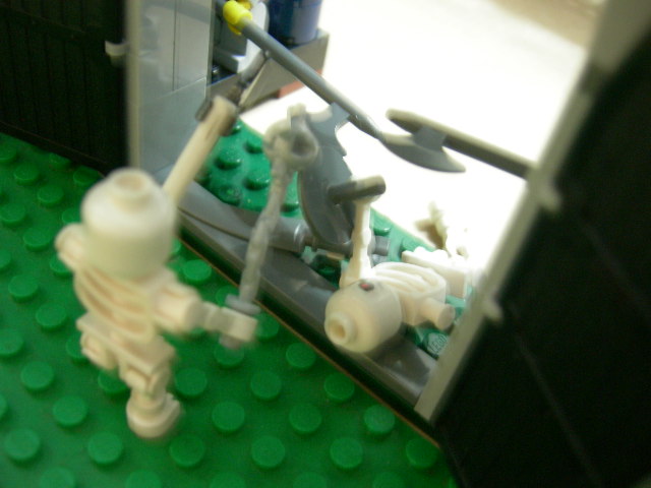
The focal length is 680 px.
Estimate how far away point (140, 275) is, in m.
0.08
